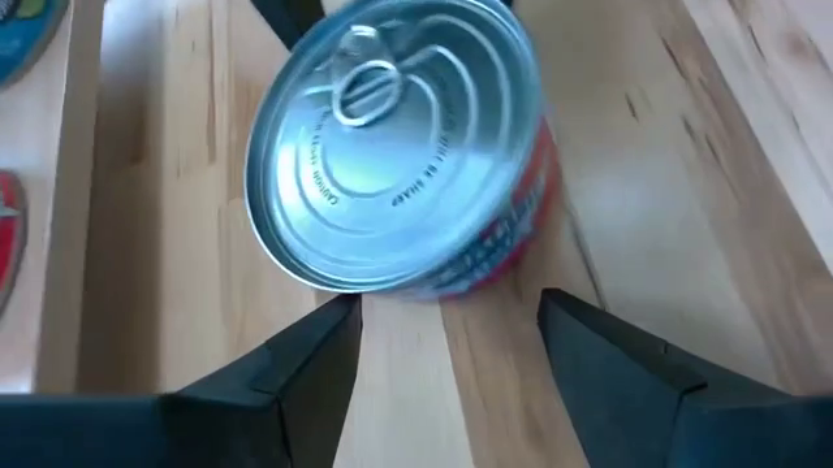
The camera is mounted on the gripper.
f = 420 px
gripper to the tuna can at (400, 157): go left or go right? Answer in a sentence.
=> To center on the tuna can at (400, 157), the arm must translate left.
